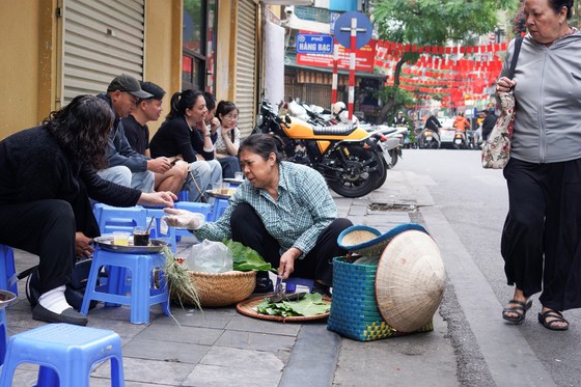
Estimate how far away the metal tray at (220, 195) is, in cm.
754.3
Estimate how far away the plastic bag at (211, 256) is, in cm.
497.7
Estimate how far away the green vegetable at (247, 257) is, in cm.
510.5
